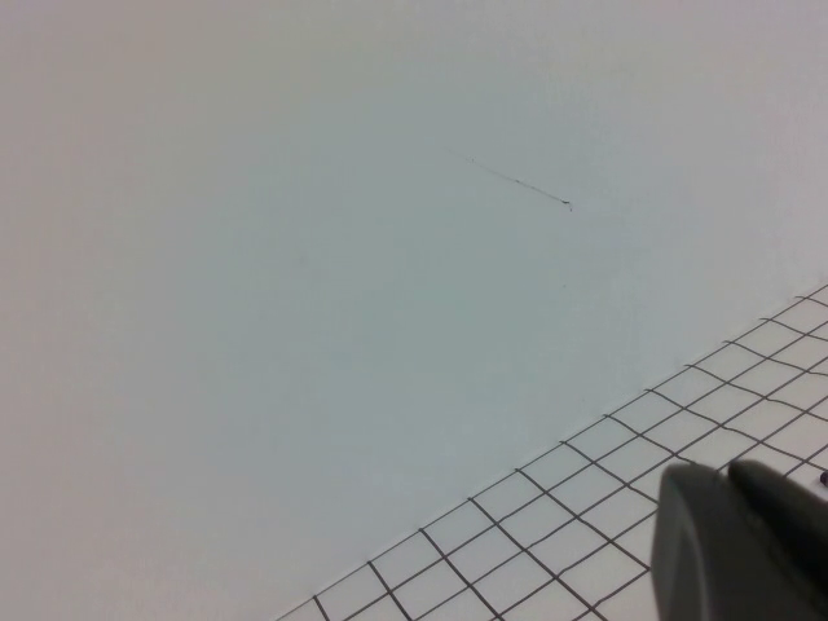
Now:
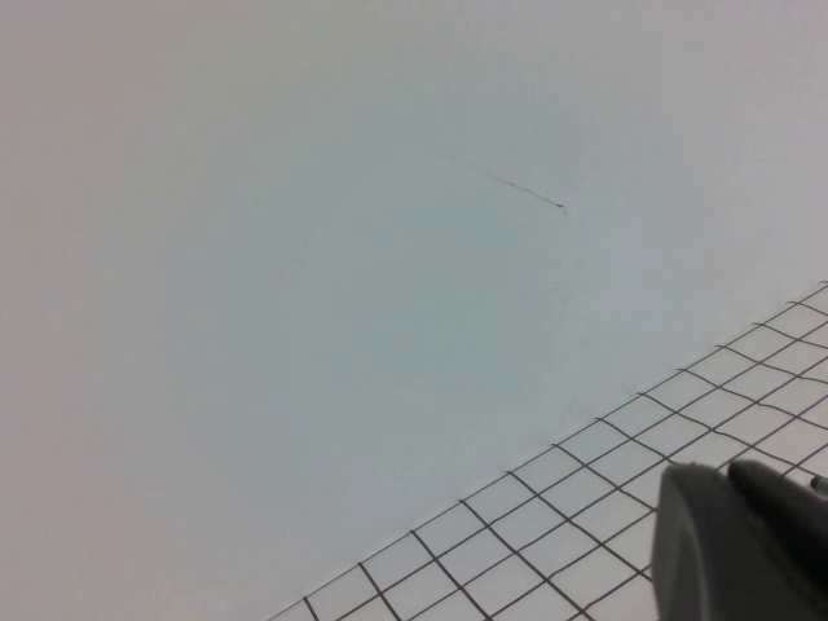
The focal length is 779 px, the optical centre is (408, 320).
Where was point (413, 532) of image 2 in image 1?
[422, 530]
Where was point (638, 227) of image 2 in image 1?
[645, 223]
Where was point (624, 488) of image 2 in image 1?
[632, 484]
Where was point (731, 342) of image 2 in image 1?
[739, 337]
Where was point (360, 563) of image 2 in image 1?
[369, 561]
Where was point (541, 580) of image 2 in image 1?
[550, 577]
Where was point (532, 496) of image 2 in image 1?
[540, 493]
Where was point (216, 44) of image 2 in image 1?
[221, 45]
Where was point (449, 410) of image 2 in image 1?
[457, 408]
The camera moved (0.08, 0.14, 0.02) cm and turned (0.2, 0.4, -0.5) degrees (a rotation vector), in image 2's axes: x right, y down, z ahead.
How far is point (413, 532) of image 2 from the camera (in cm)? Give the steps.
Same point in image 1: (422, 530)
Lens distortion: small
Corrected for the turn = (422, 530) rotated by (-0.2, -0.4, 0.5) degrees = (415, 533)
Shift in x = 415 − 413 = 2 px, too small to triangulate
Estimated depth ≈ 65.0 cm
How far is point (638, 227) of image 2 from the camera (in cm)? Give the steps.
Same point in image 1: (645, 223)
Lens distortion: small
Corrected for the turn = (645, 223) rotated by (-0.2, -0.4, 0.5) degrees = (640, 228)
Shift in x = 640 − 638 = 2 px, too small to triangulate
Estimated depth ≈ 65.0 cm
